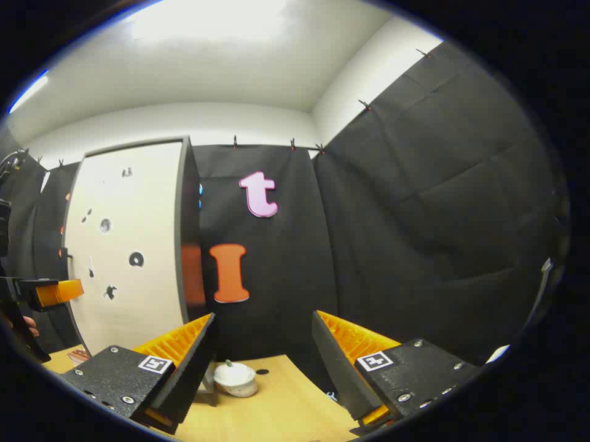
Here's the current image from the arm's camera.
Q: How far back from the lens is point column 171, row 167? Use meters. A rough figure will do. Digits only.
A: 0.46
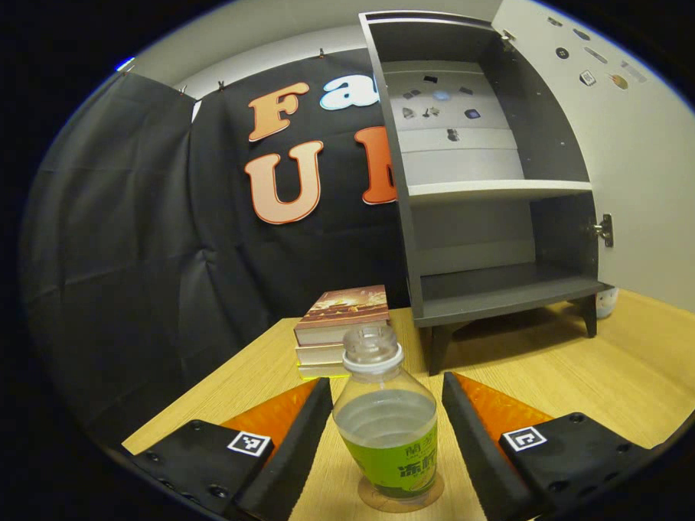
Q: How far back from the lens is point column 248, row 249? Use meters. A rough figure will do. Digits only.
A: 0.93
